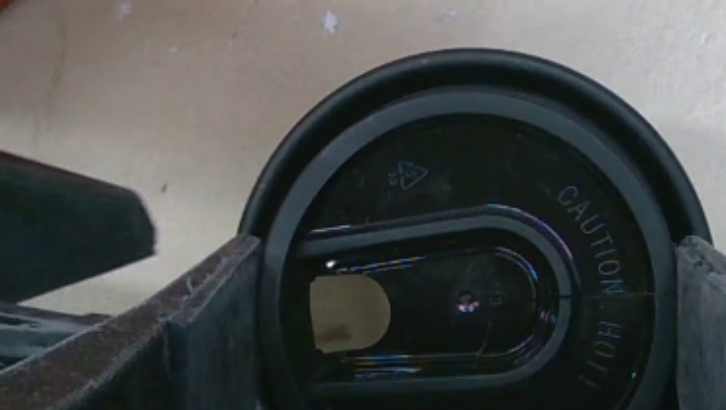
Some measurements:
(1) closer to camera: the point at (467, 387) or the point at (142, 42)?
A. the point at (142, 42)
B. the point at (467, 387)
Solution: B
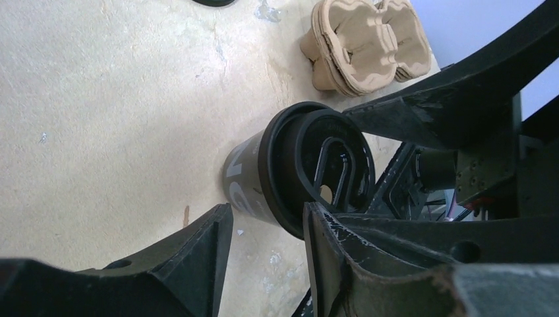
(2) closer to camera: the point at (378, 164) or the point at (59, 245)?
A. the point at (378, 164)
B. the point at (59, 245)
Solution: B
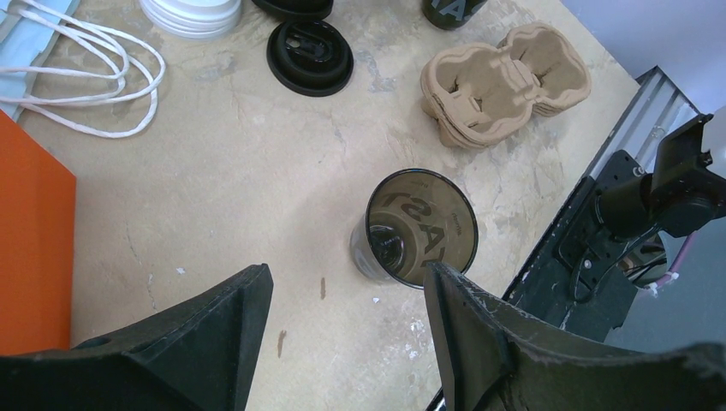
(3) closer to camera: the point at (563, 202) or the point at (638, 79)?
A. the point at (563, 202)
B. the point at (638, 79)
Solution: A
